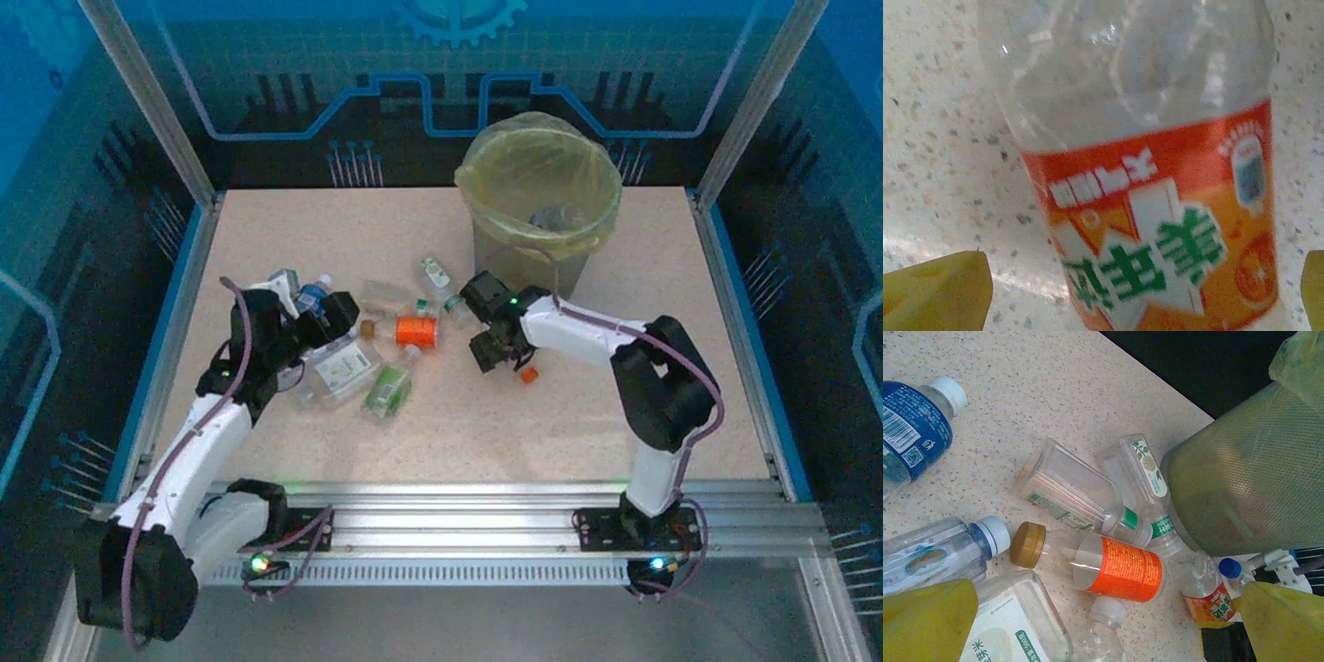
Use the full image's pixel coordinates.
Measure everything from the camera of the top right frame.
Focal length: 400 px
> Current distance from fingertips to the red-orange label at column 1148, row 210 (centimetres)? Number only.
3.1
